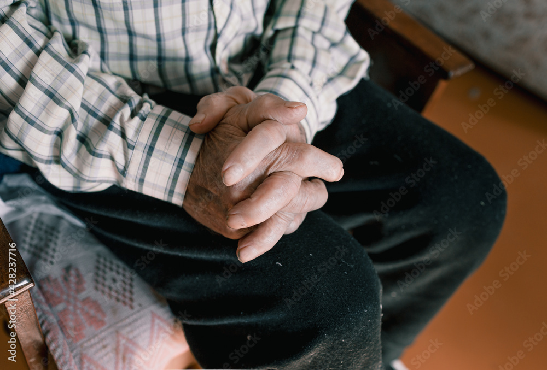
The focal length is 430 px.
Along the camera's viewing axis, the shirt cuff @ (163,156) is 48.3 centimetres out.
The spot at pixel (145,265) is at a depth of 51.8 centimetres.
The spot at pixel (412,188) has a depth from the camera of 58.4 centimetres.
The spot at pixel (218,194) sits 46.4 centimetres from the camera.
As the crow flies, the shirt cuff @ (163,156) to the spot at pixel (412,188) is 33.1 centimetres.
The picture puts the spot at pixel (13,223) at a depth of 53.4 centimetres.
